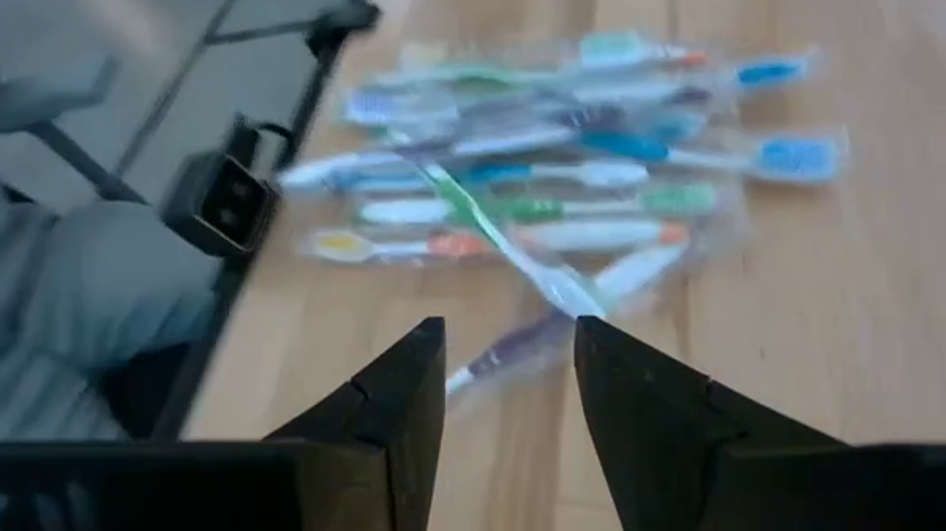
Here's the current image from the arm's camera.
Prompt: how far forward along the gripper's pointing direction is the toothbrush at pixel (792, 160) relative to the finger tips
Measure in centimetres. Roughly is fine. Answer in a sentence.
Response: In the pointing direction, the distance still to close between the jaws and the toothbrush at pixel (792, 160) is 11 cm.

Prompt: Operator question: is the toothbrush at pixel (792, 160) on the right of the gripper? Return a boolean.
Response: True

